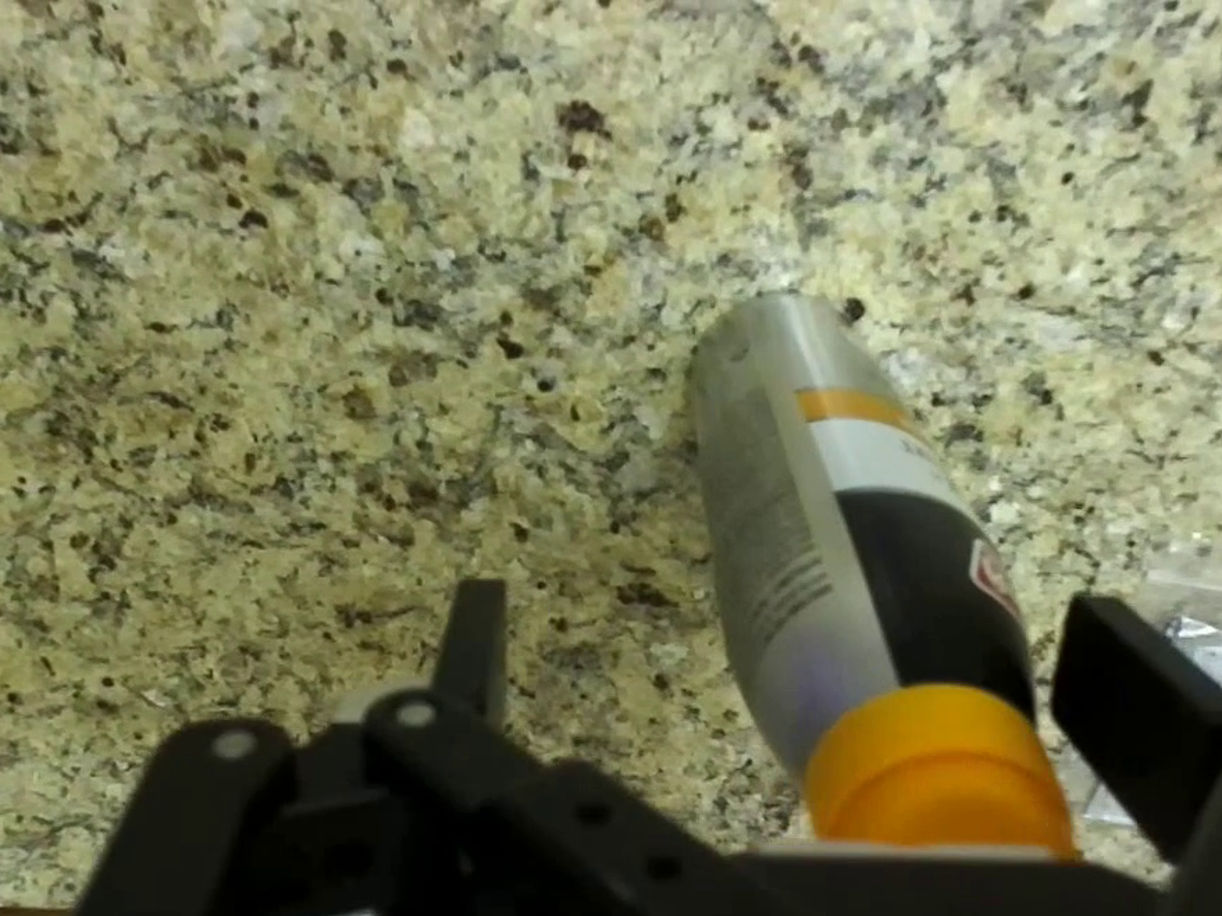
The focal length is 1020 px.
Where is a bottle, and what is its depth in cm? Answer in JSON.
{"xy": [872, 623], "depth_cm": 15.9}
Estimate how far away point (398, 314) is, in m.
0.295
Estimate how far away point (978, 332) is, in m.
0.290
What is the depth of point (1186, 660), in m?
0.134
